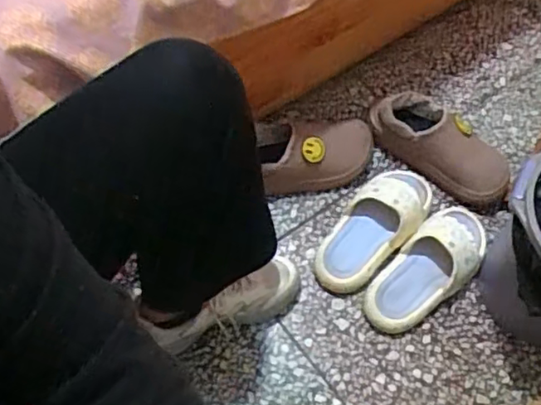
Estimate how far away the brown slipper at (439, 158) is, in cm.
99.0
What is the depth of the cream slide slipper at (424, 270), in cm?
90.5
